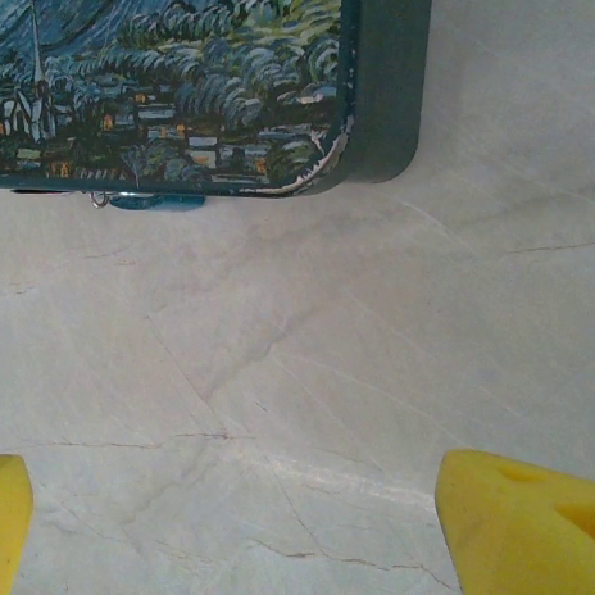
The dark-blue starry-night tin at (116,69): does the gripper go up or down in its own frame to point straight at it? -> up
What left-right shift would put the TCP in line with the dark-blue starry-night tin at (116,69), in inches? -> 0.9 in to the left
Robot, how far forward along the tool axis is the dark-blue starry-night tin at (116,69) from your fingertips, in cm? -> 4.6 cm
